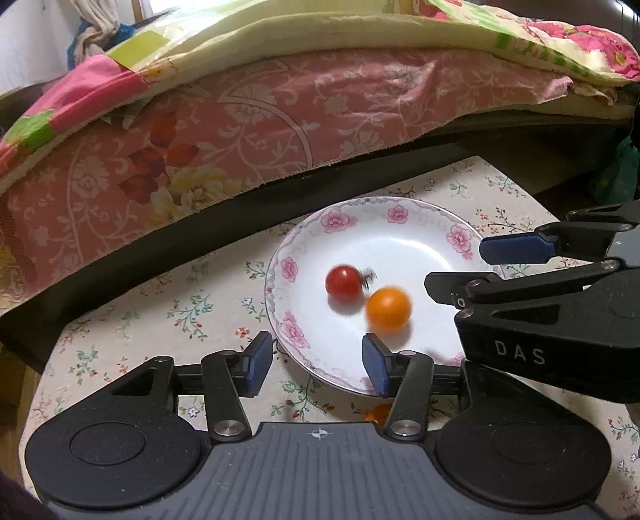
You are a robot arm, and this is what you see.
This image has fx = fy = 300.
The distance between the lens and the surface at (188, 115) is 21.9 centimeters.
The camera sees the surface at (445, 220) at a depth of 25.0 centimeters.
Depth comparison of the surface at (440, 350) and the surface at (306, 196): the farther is the surface at (306, 196).
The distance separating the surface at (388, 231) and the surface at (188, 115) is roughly 21.2 centimeters.
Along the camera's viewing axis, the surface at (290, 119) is 25.0 centimeters out.
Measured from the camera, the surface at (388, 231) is 27.2 centimeters away.
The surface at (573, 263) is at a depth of 23.3 centimeters.
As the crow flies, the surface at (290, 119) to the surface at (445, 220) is 16.8 centimeters.
